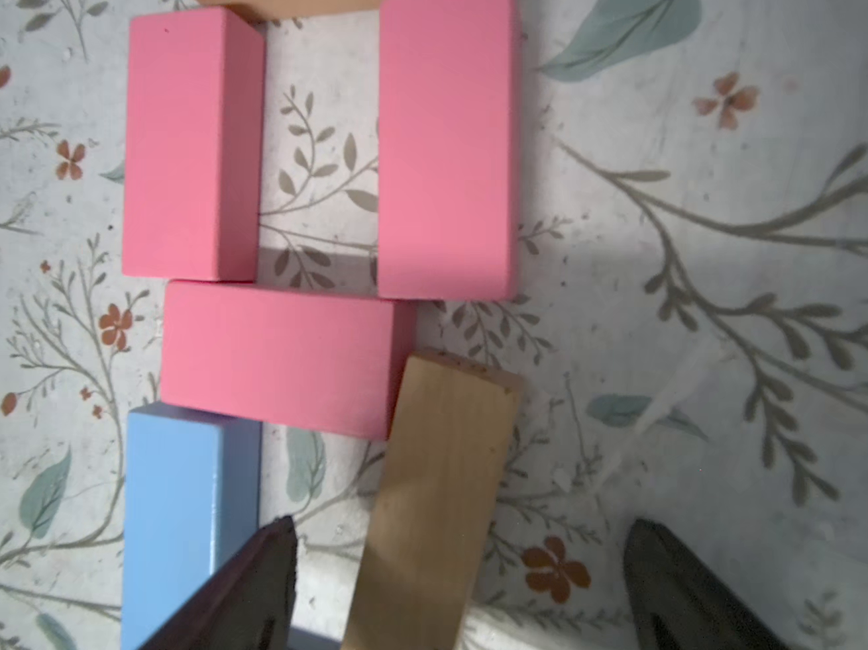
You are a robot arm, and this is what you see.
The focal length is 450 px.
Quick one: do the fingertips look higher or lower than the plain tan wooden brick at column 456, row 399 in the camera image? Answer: lower
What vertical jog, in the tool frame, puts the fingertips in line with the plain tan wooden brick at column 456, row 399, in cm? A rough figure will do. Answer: up by 3 centimeters
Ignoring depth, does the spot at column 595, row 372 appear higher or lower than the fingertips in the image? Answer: higher
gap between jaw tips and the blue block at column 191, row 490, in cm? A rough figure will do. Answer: roughly 7 centimeters
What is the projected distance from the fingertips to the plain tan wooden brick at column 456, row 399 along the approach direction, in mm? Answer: roughly 10 millimeters
